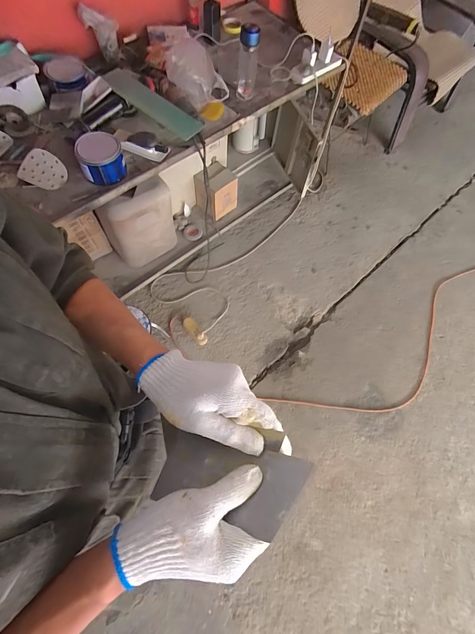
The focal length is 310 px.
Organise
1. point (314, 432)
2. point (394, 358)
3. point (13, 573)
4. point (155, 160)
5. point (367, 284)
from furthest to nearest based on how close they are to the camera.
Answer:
point (367, 284), point (394, 358), point (314, 432), point (155, 160), point (13, 573)

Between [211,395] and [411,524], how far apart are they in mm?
1409

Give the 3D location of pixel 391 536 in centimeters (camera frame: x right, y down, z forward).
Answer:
(60.5, 86.2, 121.5)

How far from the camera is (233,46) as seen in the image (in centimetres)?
132.8

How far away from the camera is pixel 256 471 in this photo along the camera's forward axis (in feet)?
0.935

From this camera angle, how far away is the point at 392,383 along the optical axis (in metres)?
1.489

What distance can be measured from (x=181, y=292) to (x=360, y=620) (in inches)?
59.39

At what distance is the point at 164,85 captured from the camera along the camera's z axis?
1.098m

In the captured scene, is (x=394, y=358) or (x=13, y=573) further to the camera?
(x=394, y=358)

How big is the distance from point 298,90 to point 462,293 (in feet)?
4.431

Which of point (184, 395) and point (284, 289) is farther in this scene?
point (284, 289)

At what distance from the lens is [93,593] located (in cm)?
24.3

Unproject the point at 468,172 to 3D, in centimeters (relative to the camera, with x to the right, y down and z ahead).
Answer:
(154.8, -96.8, 206.8)

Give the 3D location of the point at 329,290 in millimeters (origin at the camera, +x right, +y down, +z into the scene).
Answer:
(509, -148, 1716)

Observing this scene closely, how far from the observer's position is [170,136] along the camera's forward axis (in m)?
1.043

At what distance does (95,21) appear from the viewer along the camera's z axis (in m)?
1.049

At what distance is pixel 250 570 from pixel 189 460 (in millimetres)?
1063

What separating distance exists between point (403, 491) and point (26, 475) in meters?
1.480

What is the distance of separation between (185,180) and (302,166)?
23.75 inches

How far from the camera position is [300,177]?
163.9 cm

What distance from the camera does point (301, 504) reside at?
1.240 meters

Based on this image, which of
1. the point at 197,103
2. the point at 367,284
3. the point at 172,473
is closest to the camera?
the point at 172,473

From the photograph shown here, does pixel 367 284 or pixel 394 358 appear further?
pixel 367 284
